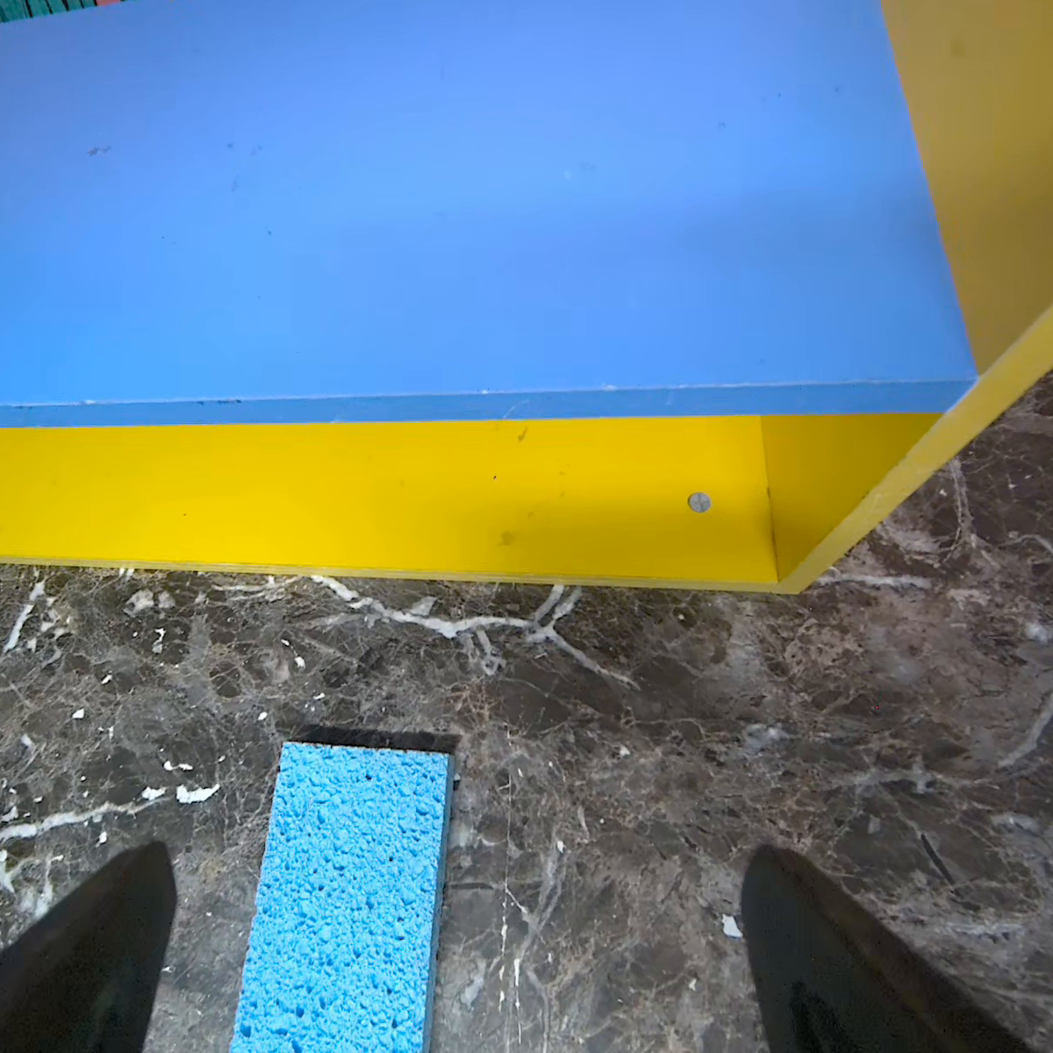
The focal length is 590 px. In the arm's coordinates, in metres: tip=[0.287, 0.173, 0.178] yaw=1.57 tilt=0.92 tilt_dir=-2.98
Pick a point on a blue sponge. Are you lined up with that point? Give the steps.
Blue sponge: at (340, 963)
Spot straight below the gripper: (531, 855)
Offset right in the picture ~ -0.076 m
Offset up in the picture ~ -0.035 m
Picture right, in the arm's axes = (cos(yaw), sin(yaw)) = (cos(1.57), sin(1.57)) = (0.001, 1.000)
Picture up, in the arm's axes = (-sin(yaw), cos(yaw)) = (-1.000, 0.001)
Move = offset right * picture right + offset up * picture up = -0.076 * (0.001, 1.000) + (-0.035) * (-1.000, 0.001) = (0.035, -0.076) m
Goal = tip + move = (0.287, 0.173) + (0.035, -0.076) = (0.322, 0.097) m
Length of the move = sqrt(0.035**2 + (-0.076)**2) = 0.084 m
Lined up (within 0.02 m)? 0.084 >= 0.02, so no
